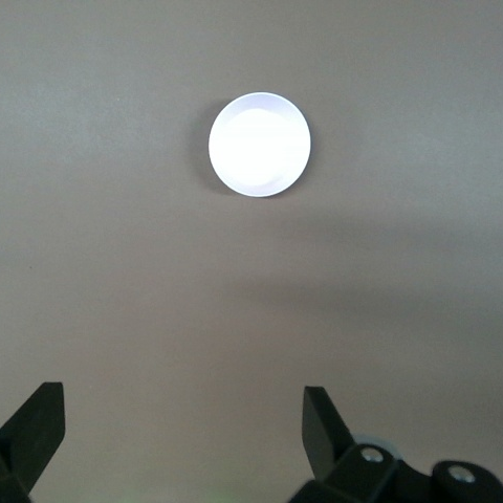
### To grasp the white bowl, what opening width is needed (metres)? Roughly is fine.
Around 0.12m, I'd say.

### Depth of the white bowl from the viewer (metres)? Roughly is fine.
I'd estimate 0.51m.

